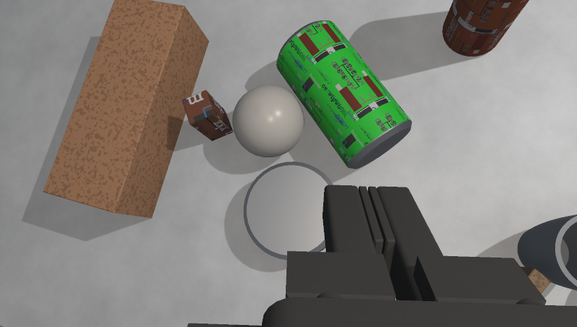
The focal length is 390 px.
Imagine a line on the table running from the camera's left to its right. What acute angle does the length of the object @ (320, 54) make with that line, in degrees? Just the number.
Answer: 57
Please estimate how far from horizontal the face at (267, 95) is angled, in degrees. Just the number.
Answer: 27
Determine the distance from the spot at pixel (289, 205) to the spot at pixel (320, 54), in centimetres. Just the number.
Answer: 12.9
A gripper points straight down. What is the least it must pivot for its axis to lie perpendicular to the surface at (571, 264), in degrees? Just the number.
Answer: 81
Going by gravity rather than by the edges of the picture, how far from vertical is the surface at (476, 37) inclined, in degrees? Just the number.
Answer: 0
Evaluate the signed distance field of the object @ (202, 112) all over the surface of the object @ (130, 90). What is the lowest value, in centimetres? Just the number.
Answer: 2.2
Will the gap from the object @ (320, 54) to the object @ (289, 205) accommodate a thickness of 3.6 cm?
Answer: No
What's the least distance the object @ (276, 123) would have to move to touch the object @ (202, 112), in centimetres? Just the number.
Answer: 1.0
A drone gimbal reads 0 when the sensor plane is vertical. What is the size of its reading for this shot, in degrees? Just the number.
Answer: 75
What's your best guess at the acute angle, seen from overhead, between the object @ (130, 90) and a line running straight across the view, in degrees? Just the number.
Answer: 75
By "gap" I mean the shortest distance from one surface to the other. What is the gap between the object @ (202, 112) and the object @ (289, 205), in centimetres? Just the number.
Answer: 6.0
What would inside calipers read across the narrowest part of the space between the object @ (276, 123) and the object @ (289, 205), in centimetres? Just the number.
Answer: 0.7
